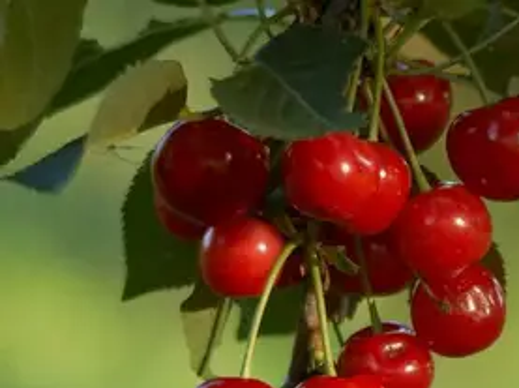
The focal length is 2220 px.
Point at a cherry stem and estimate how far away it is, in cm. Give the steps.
Pixel: (263, 308)
Edge pixels: (240, 375), (291, 242)
Size in pixels = sqrt((291 - 240)^2 + (375 - 242)^2) = 142 px
True size: about 2.5 cm
Distance from the camera = focal length * true size / size in pixels = 2220 * 2.5 / 142 = 39.1 cm
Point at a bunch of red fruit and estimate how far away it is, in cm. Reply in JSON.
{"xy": [371, 362], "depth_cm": 38.7}
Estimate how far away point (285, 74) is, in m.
0.345
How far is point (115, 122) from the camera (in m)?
0.354
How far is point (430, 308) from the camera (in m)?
0.393
